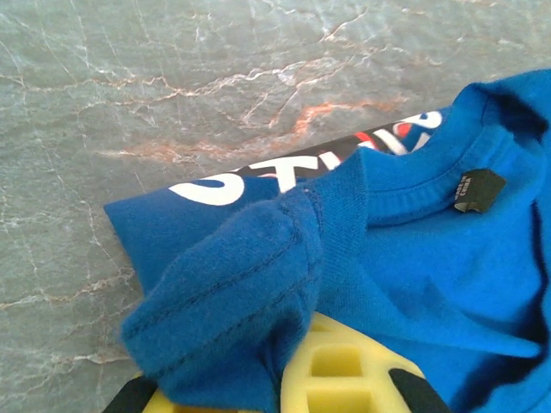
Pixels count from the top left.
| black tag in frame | Yep. |
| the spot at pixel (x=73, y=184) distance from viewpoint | 5.2 inches. |
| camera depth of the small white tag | No small white tag in this image. |
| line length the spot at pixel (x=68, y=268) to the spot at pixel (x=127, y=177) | 1.6 inches. |
